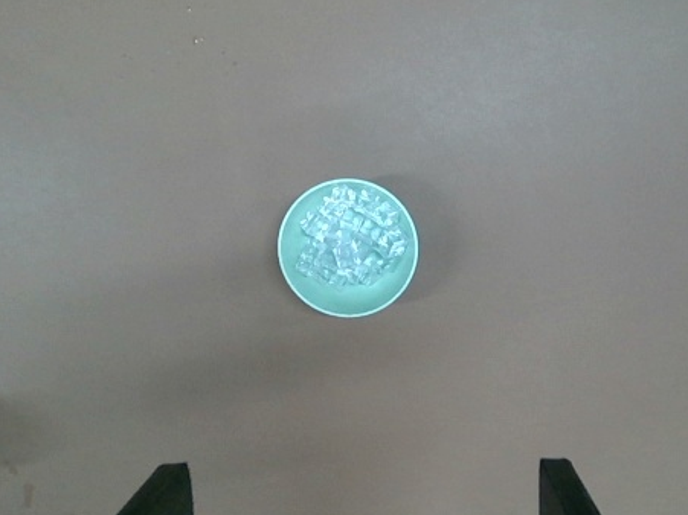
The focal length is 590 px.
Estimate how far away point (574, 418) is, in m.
0.649
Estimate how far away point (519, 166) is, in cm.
60.5
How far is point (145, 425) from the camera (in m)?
0.649
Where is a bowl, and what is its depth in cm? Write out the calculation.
Location: (356, 300)
Opposite edges: (278, 248), (417, 248)
Apparent span = 417 - 278 = 139 px
Real span ≈ 13.6 cm
Depth = focal length · real span / apparent span = 590 · 13.6 / 139 = 57.7 cm
